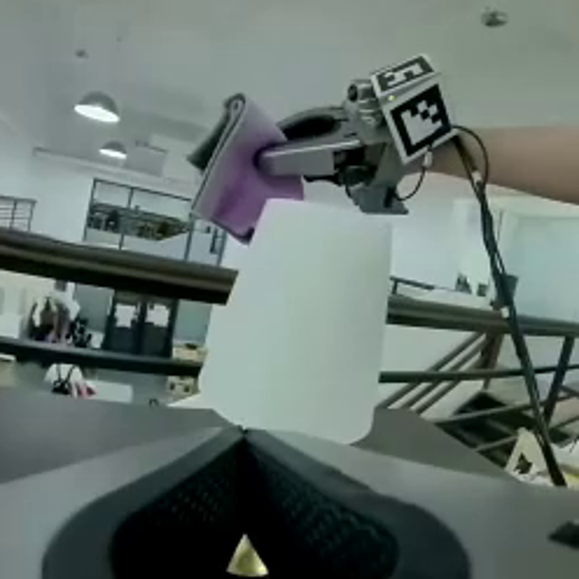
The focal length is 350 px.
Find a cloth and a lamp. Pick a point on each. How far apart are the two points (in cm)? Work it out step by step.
Cloth: pixel (243, 178), depth ≈ 34.3 cm
Lamp: pixel (300, 316), depth ≈ 24.5 cm
Gap across the image ≈ 12.5 cm
Depth gap = 34.3 - 24.5 = 9.8 cm
Total distance = √(gap across the image² + depth gap²) = √(12.5² + 9.8²) = 15.9 cm
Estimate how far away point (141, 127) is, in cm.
586.7
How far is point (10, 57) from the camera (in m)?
3.418
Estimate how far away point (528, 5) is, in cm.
217.8
